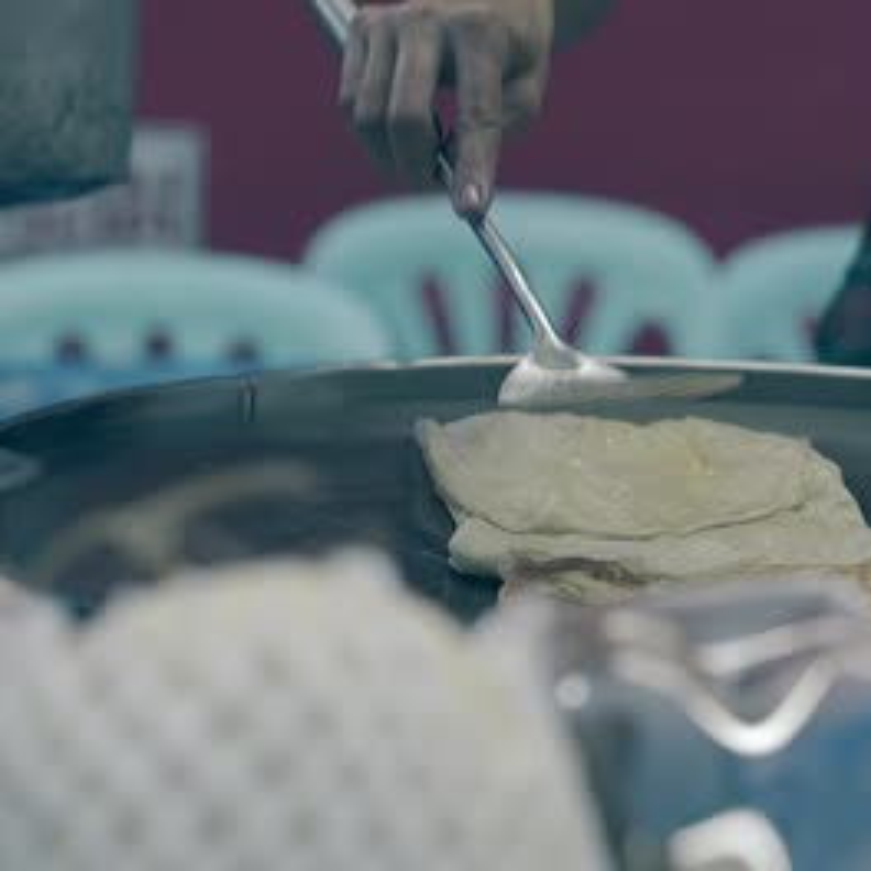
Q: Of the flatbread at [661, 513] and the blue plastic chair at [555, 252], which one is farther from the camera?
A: blue plastic chair
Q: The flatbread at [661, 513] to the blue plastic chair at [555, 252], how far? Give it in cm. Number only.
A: 162.4
